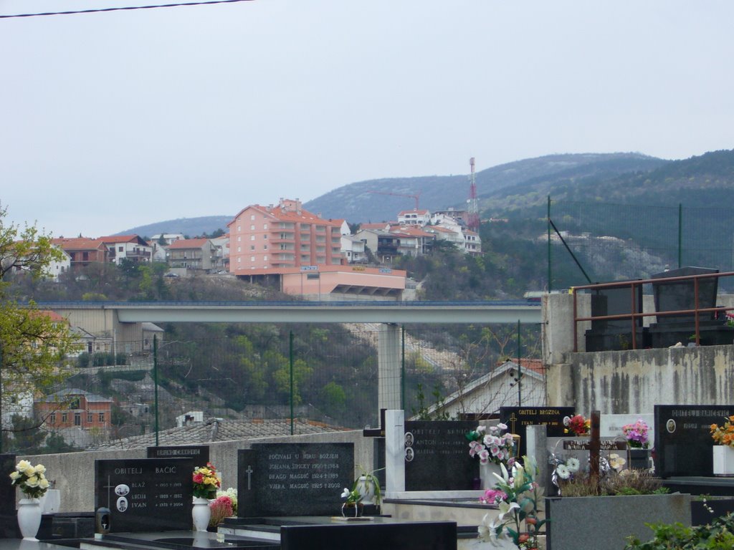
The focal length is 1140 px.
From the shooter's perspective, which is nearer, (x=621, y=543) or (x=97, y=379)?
(x=621, y=543)

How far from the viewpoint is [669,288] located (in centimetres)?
2033

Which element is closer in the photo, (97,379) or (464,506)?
(464,506)

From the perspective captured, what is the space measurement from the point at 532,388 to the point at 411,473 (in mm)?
11047

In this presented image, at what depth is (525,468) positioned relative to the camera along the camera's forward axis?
8680 mm

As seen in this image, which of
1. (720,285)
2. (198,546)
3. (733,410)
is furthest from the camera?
(720,285)

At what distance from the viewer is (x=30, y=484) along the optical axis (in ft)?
44.8

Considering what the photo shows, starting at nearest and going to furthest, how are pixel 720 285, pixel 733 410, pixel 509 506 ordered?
pixel 509 506 < pixel 733 410 < pixel 720 285

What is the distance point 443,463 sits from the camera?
1491 cm

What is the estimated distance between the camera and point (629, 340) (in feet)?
67.6

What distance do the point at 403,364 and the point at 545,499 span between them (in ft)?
53.5

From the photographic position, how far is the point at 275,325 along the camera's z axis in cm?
7612

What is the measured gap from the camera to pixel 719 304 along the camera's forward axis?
71.6 feet

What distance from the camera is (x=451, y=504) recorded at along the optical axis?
532 inches

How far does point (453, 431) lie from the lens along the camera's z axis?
15.0 metres

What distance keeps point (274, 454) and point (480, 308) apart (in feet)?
145

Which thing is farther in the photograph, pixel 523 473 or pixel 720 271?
pixel 720 271

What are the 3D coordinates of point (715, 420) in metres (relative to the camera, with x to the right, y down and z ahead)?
(4.17, 1.75, 13.70)

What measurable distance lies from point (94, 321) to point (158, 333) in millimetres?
8481

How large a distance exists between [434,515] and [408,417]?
474 inches

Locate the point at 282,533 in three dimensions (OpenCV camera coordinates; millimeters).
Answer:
(-548, 1668, 7379)

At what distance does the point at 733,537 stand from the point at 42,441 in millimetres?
17668

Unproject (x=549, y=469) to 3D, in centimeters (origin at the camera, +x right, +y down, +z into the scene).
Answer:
(207, 220, 1295)
